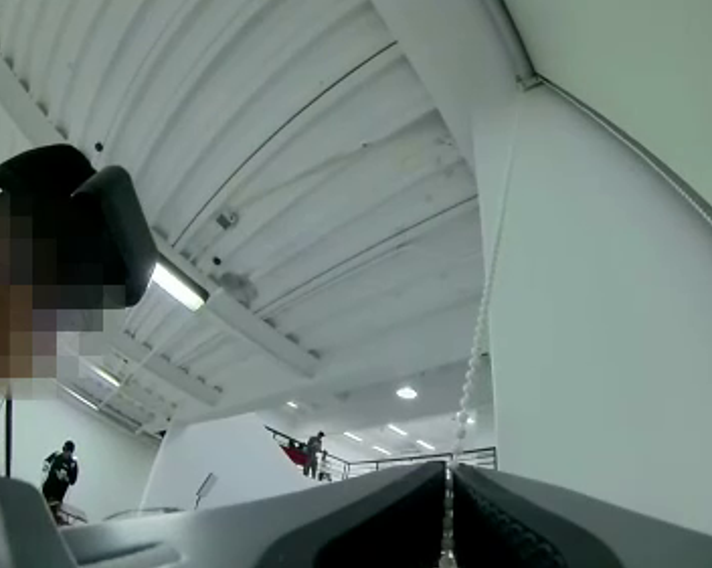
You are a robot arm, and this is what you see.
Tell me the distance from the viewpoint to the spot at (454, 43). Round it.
73 cm

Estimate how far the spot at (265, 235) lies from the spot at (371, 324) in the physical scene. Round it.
87 cm

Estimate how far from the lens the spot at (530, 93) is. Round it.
64 cm

